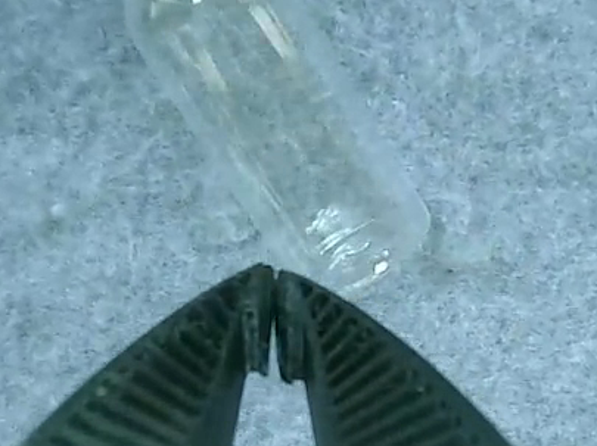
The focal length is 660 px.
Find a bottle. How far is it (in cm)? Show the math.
Position in the image: (249, 74)
Endpoints: (186, 120), (321, 39)
Apparent size = √((321 − 186)² + (120 − 39)²) = 157 px
Real size ≈ 4.6 cm
Distance from the camera = focal length × real size / apparent size = 660 × 4.6 / 157 = 19.3 cm
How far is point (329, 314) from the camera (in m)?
0.116
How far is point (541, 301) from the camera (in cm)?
20.8
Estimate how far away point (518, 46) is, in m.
0.187
